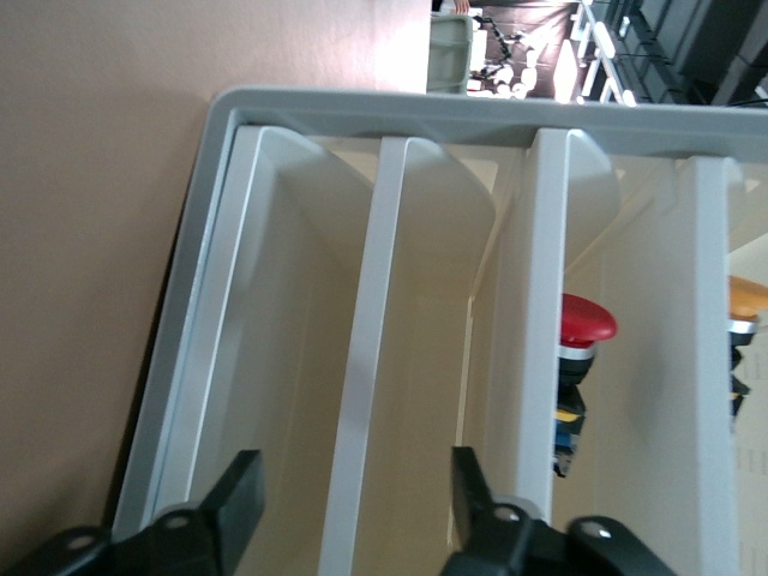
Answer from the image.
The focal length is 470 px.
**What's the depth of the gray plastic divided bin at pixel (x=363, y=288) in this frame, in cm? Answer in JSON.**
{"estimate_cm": 19}

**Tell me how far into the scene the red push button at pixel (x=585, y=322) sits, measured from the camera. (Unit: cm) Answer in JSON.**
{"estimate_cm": 19}

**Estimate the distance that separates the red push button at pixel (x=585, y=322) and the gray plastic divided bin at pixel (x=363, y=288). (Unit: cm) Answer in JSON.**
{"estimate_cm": 9}

